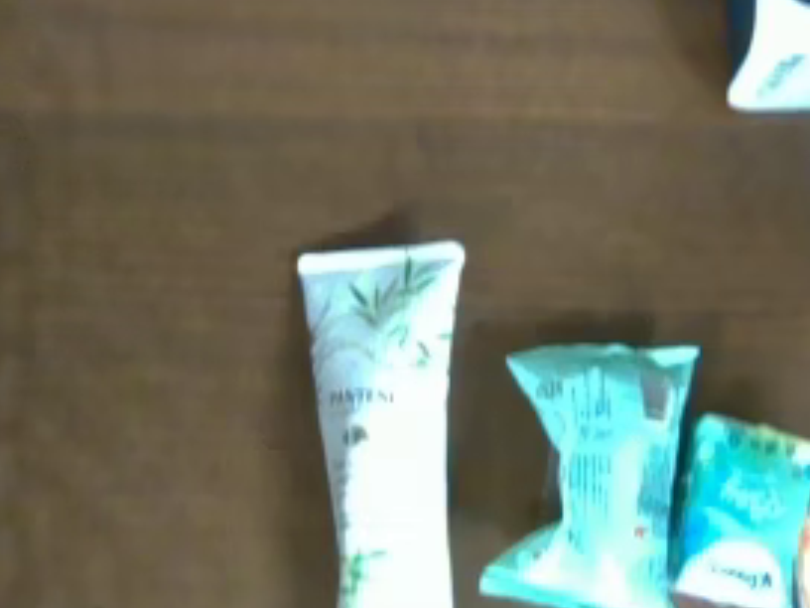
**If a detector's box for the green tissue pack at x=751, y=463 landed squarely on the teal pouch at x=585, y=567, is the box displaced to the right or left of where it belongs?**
left

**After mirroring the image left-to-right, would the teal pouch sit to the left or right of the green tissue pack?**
right

